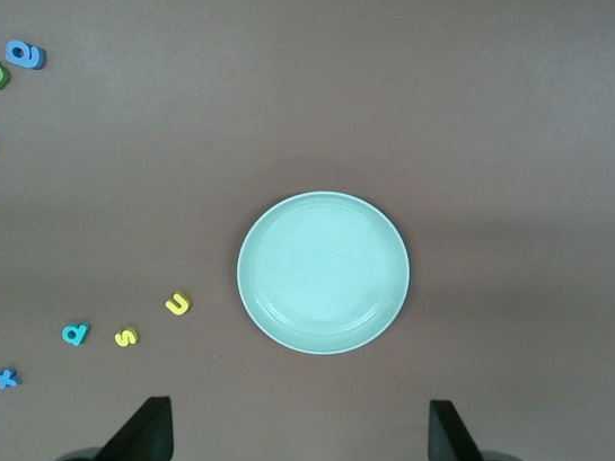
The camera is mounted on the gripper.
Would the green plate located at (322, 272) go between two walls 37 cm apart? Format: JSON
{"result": true}
